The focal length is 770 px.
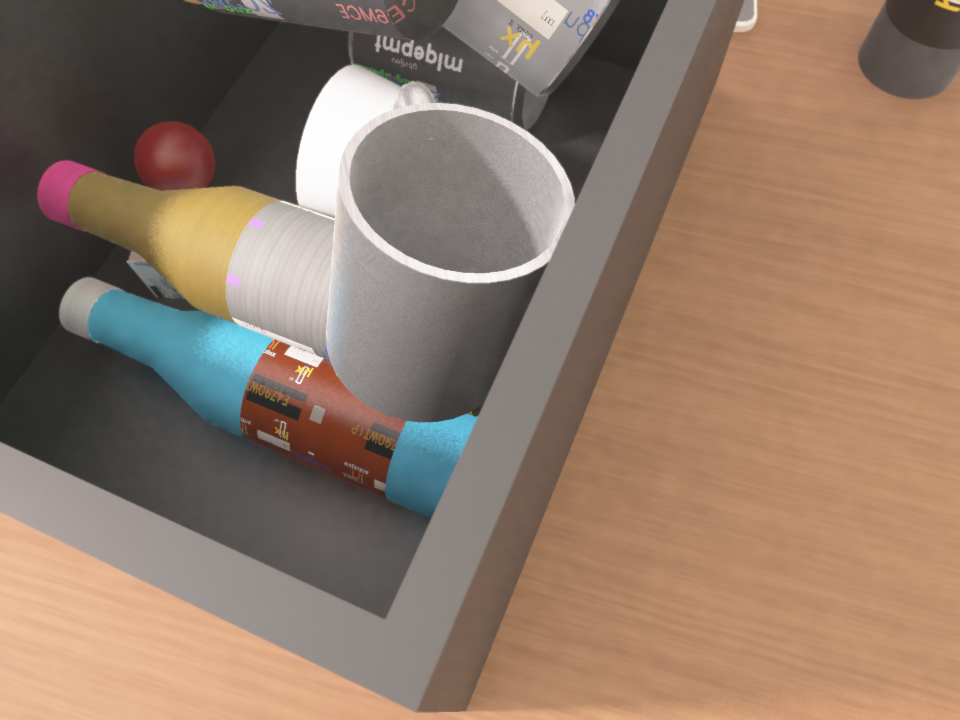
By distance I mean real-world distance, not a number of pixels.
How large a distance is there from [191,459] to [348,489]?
0.084 metres

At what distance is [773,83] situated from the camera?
491mm

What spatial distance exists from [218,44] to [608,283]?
1.190 feet

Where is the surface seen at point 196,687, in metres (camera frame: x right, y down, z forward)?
(-0.130, 0.150, 0.351)

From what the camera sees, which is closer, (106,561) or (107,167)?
(106,561)

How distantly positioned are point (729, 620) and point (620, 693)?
61 mm

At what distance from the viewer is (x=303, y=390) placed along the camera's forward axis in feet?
1.124

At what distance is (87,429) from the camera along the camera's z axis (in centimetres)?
40.1

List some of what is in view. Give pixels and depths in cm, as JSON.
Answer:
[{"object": "ball", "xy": [174, 157], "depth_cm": 39.0}]

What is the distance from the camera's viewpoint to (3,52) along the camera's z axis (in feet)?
1.105

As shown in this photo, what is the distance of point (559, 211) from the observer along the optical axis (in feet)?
0.747

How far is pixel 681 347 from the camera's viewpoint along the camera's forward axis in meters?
0.415

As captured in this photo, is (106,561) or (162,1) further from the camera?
(162,1)

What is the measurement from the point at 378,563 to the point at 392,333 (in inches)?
7.07

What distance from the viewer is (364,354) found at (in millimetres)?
242

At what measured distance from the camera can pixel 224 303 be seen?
33.0cm

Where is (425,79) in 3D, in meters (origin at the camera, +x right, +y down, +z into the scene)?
(-0.031, -0.160, 0.438)

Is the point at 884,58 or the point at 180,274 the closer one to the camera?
the point at 180,274
